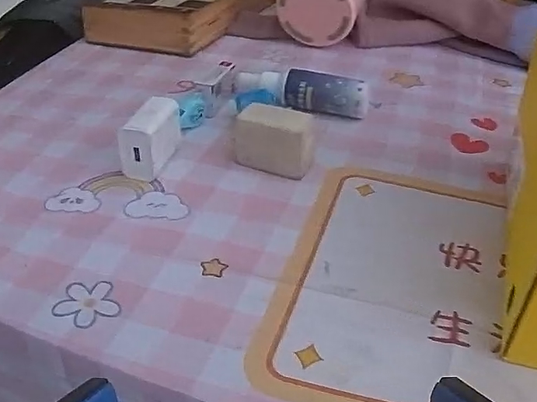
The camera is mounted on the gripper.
Question: So the gripper opens to 1.2 inches. Is the white charger narrow enough for it?
(1) Yes
(2) No
Answer: (2) No

Question: Going by the image alone, is the white charger on the right or the left of the dark label?
(1) left
(2) right
Answer: (1) left

Question: I need the beige block @ (274, 140) at the white charger. Do I move it left or right in the picture?
(1) right
(2) left
Answer: (2) left

